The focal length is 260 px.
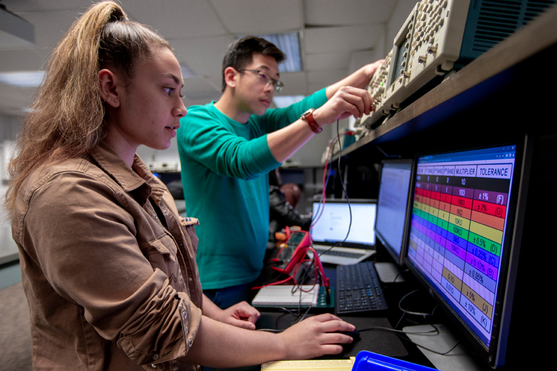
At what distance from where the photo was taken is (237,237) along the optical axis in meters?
1.16

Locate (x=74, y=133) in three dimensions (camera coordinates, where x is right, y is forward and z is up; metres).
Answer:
(-0.44, 0.56, 0.11)

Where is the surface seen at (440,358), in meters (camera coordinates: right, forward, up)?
(0.36, 0.59, -0.39)

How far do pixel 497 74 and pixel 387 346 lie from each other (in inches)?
25.8

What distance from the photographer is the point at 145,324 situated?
49 cm

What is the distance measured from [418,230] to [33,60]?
15.3 ft

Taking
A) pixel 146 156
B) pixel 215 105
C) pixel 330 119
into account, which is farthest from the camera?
pixel 146 156

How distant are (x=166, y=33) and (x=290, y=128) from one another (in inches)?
109

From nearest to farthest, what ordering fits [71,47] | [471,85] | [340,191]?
1. [471,85]
2. [71,47]
3. [340,191]

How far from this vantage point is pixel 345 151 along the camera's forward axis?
1.35 metres

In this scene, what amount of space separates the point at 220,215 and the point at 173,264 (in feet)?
1.59

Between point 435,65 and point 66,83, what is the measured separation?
78 cm

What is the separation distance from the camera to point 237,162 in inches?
36.8

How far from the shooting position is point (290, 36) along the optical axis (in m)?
2.93

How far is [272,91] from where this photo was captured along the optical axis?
4.39ft

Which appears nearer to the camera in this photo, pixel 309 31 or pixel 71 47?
pixel 71 47

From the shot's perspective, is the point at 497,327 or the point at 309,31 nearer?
the point at 497,327

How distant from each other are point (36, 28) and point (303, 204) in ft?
16.9

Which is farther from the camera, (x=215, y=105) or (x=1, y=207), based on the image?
(x=215, y=105)

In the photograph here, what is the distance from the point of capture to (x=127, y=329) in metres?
0.48

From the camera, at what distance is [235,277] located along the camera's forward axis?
1.14m

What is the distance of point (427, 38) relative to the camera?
0.49 metres

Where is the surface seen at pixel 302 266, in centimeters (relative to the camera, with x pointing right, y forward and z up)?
(11, 123, -38)
